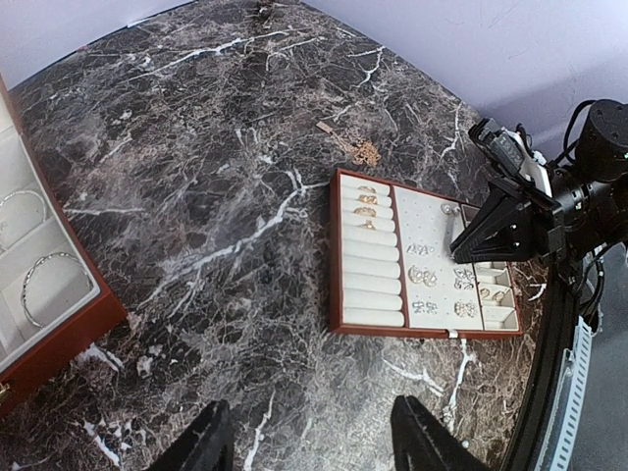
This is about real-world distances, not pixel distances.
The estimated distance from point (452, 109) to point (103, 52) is 0.543 m.
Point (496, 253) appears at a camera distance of 0.295 m.
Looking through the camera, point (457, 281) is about 0.302 m away.
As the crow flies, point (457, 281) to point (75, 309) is 0.315 m.
